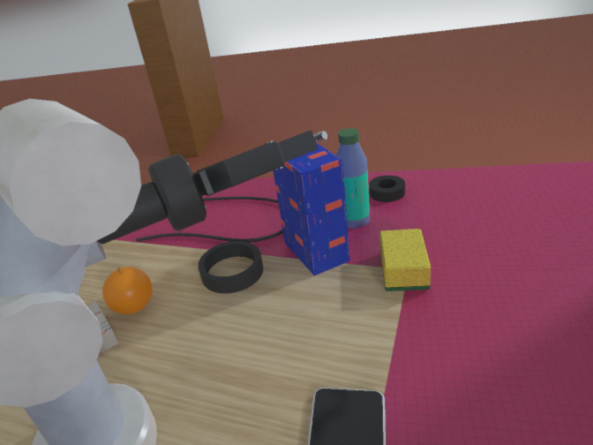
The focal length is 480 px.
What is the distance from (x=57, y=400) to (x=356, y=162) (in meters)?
0.488

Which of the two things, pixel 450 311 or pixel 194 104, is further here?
pixel 194 104

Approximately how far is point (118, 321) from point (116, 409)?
0.675ft

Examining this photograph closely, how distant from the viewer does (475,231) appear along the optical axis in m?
0.721

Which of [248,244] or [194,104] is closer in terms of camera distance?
[248,244]

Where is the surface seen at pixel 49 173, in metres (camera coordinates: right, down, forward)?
(-0.164, -0.033, 0.309)

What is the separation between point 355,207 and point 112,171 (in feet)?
1.516

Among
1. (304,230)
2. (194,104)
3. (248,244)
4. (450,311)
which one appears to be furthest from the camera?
(194,104)

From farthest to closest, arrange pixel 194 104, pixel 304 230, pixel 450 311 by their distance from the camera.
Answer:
pixel 194 104 > pixel 304 230 > pixel 450 311

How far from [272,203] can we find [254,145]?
6.719 feet

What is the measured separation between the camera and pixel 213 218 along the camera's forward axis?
843 mm

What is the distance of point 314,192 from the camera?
0.608m

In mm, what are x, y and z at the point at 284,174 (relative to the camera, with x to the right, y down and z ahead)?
(-16, -64, 640)

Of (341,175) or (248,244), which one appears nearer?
(341,175)

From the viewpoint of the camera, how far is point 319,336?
0.579 metres

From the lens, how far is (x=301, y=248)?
2.243ft

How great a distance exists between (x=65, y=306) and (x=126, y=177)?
4.21 inches

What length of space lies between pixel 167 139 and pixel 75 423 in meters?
2.526

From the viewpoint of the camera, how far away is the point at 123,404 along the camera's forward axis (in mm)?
484

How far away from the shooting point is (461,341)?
0.553 meters

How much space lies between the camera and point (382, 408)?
18.90 inches

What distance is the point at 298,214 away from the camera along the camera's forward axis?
64.5cm

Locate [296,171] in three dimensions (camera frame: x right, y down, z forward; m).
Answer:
(-0.001, -0.063, 0.598)
